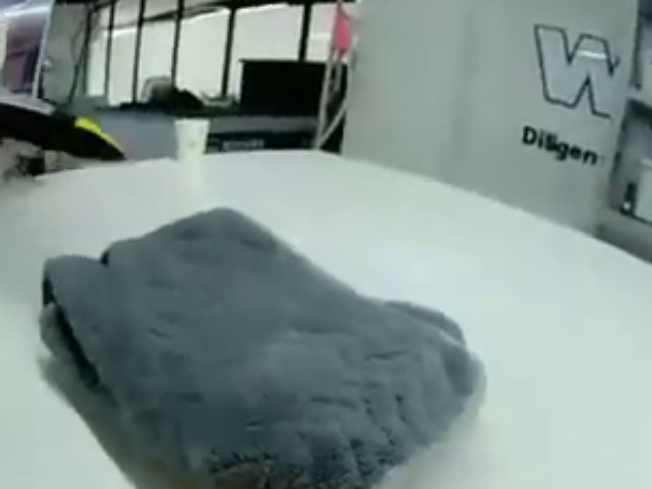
Question: Measure how far the spot at pixel (x=116, y=427) and the spot at pixel (x=252, y=196) are from each other. (Unit: cm) Roughly is fine. Spell it out.
Answer: fifty centimetres

Question: Would you say the spot at pixel (x=389, y=209) is behind the spot at pixel (x=191, y=286), depth-wise, from the camera's view? Answer yes or no.
Answer: yes

Question: Camera-to-spot at pixel (x=372, y=384) range, in cm? Roughly is fine. Spell it out.
Answer: eighteen centimetres

Question: what depth is the spot at pixel (x=648, y=129) at
(Unit: cm) Roughly is fine. Spell it out.
Answer: one hundred ninety-seven centimetres

Question: Which one is more in the foreground, the spot at pixel (x=116, y=427) or the spot at pixel (x=252, y=196)?
Answer: the spot at pixel (x=116, y=427)

Question: i need the depth for the spot at pixel (x=322, y=106)
(Unit: cm) Roughly is fine. Spell it out.
Answer: two hundred ninety centimetres

